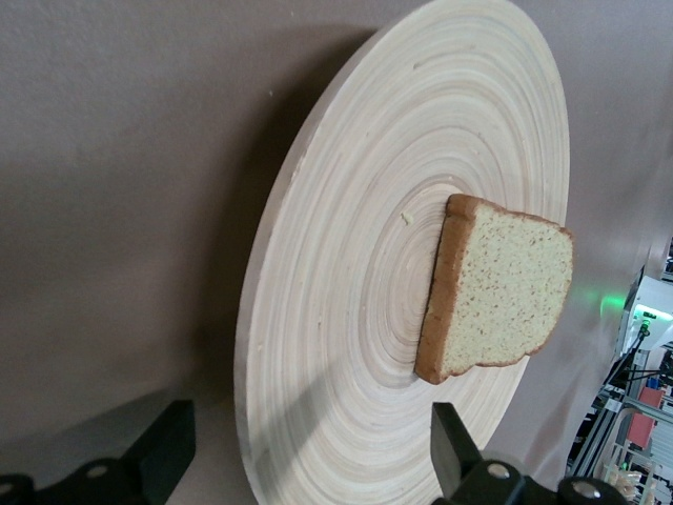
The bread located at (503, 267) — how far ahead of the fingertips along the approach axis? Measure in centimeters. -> Roughly 10.6 cm.
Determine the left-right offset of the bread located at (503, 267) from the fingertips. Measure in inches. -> Close to 4.6 in to the right.
